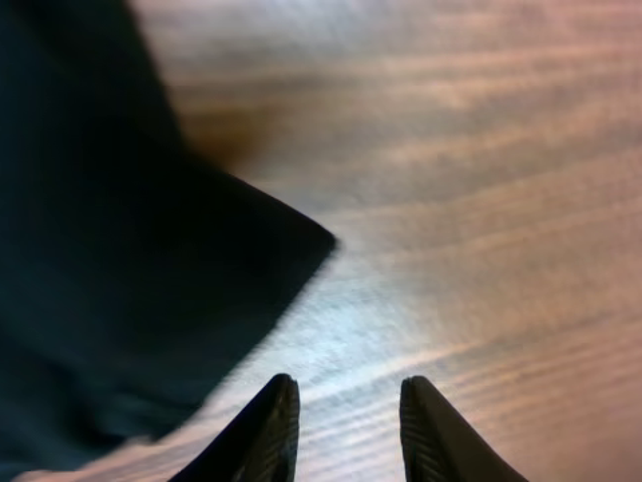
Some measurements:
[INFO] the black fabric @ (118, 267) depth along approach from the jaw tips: 7.2 cm.
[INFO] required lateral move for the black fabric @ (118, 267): Left.
